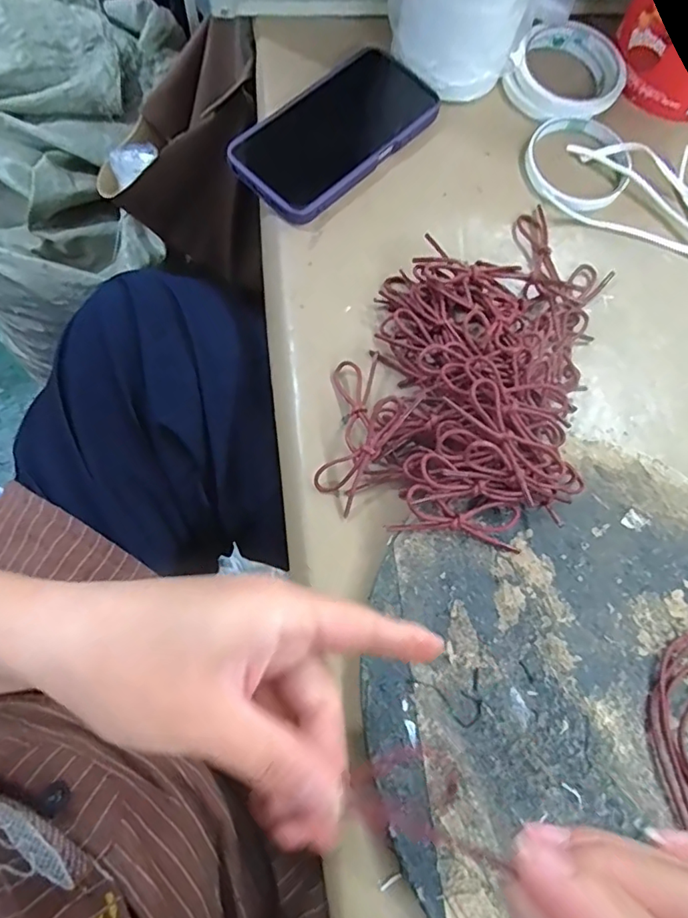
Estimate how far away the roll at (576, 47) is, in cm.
42.4
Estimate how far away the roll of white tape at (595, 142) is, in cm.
41.3
